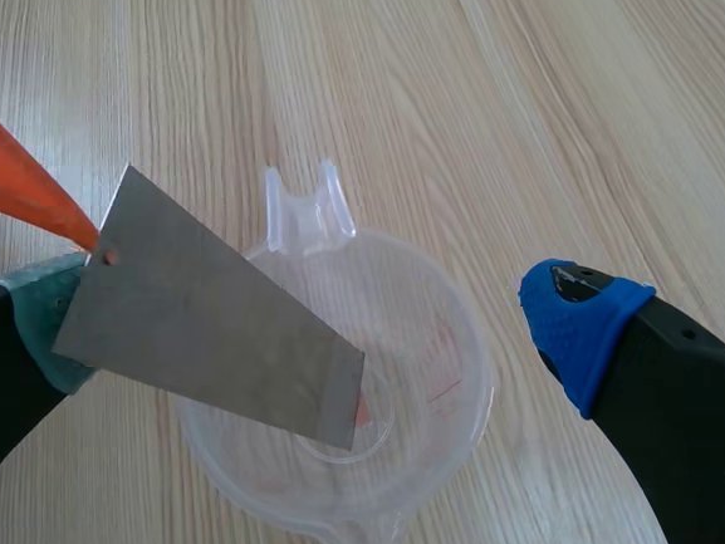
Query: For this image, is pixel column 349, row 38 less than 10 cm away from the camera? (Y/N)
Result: N
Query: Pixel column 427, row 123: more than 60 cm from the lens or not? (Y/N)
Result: N
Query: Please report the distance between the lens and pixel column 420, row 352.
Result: 24 cm
